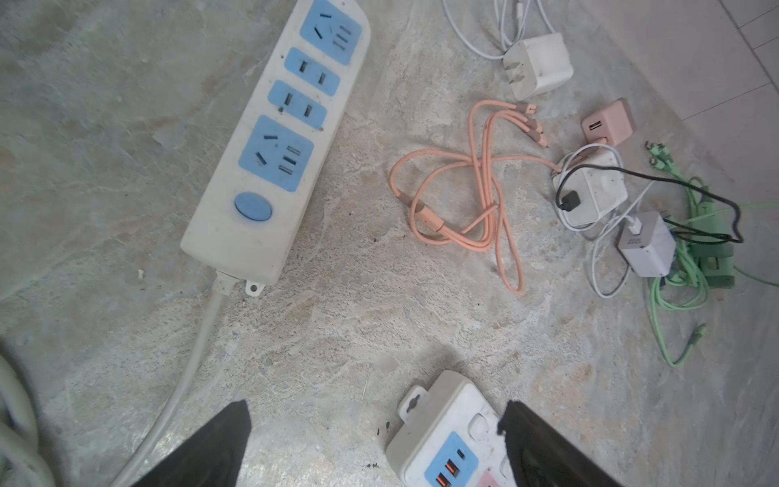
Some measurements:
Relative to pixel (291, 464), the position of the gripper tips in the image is higher.
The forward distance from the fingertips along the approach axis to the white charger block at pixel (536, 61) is 24.6 cm.
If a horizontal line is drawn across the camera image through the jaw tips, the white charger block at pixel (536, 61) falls above it.
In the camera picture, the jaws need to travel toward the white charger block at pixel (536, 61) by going up.
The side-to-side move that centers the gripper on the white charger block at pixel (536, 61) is 15.6 cm right.
